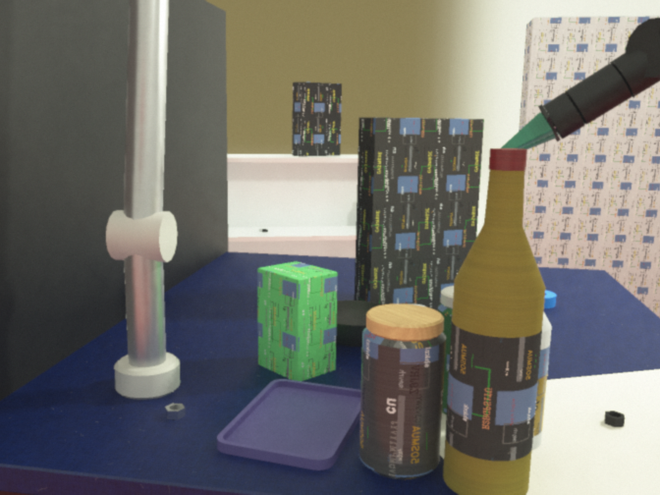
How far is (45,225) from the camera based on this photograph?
0.827 metres

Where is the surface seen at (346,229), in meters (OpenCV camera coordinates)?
(0.066, -0.075, 2.745)

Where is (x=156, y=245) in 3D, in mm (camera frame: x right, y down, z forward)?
(-194, -3, 732)

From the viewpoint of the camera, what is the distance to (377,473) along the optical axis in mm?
618

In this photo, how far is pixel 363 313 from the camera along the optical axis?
103.3cm

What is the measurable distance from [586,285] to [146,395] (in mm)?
943

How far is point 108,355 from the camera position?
904 mm

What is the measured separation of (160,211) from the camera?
0.756 meters

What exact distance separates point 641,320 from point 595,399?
386 mm

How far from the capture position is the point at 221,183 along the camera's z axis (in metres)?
1.542

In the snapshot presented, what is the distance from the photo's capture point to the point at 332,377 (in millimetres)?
844

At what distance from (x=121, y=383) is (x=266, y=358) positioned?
0.190 m

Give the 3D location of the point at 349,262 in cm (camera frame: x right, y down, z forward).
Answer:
(4.3, 3.5, 151.4)

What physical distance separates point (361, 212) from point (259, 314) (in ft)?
0.991

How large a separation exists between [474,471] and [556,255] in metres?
2.127

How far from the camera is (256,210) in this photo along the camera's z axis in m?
2.747

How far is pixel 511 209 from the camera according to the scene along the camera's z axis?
0.547 m

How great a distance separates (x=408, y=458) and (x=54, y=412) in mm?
397
